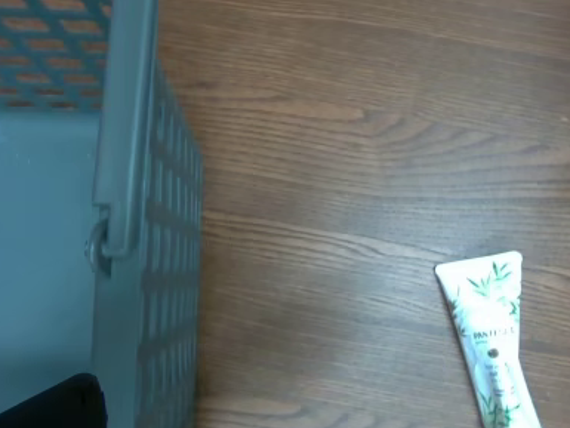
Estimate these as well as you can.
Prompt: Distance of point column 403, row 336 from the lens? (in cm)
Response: 43.7 cm.

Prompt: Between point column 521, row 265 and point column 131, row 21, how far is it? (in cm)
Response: approx 39.3 cm

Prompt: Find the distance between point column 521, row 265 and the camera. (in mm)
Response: Maybe 435 mm.

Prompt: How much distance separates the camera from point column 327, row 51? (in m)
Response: That's 0.476 m.

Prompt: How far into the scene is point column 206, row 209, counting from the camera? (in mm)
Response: Point column 206, row 209 sits about 467 mm away.

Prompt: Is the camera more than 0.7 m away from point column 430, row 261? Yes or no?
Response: No

